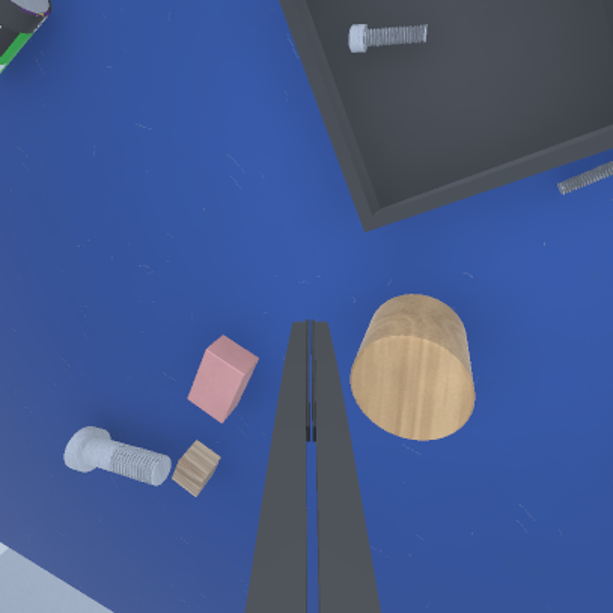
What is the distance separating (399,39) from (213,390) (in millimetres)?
199

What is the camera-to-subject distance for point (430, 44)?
121mm

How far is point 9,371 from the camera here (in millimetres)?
329

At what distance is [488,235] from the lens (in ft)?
0.48

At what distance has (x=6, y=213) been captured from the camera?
0.816ft

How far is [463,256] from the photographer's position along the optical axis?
15.2 cm

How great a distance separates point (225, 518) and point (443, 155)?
0.971 ft

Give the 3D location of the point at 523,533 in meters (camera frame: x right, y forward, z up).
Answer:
(0.113, 0.200, -0.115)

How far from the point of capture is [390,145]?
5.53 inches

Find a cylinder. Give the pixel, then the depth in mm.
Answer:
(414, 369), 133 mm

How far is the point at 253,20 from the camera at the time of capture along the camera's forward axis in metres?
0.14

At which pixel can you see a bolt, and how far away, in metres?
(384, 36), 0.119 metres

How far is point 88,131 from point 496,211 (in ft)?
0.75

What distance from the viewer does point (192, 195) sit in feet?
0.62

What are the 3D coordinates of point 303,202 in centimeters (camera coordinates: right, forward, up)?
(-0.1, 16.7, 5.4)

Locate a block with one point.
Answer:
(222, 378)

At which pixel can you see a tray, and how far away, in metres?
[496,6], 0.110 metres
